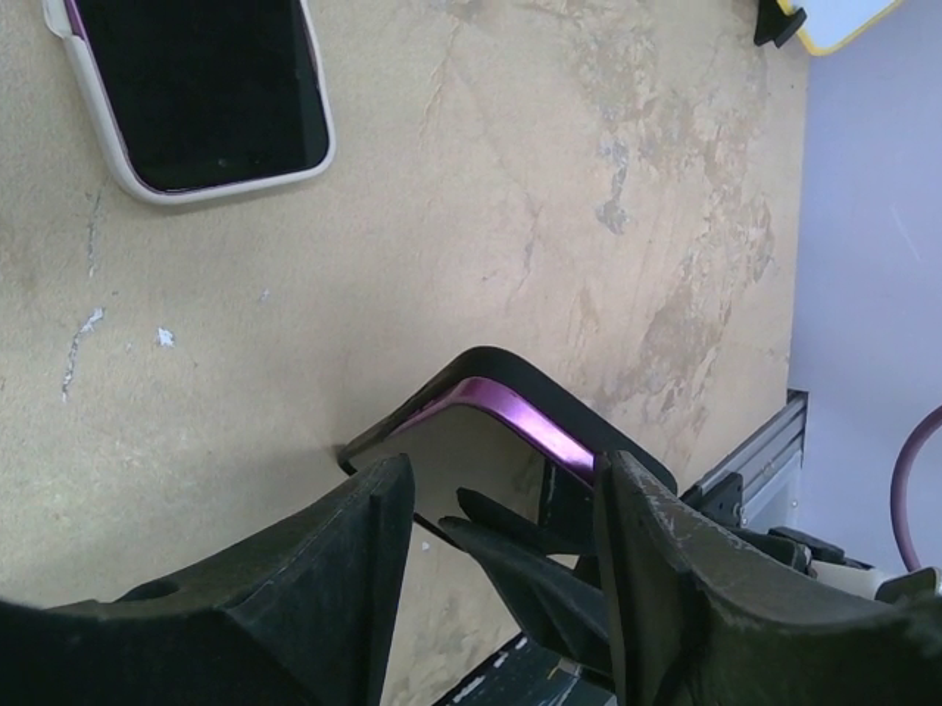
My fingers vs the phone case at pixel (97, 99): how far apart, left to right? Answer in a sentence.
Taken left-right from the claw, the phone case is located 117 millimetres left.
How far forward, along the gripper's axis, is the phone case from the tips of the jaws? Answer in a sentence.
The gripper's remaining advance to be level with the phone case is 92 millimetres.
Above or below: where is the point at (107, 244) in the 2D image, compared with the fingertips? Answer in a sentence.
In the 2D image, the point at (107, 244) is above the fingertips.
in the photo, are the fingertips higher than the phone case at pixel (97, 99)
No.
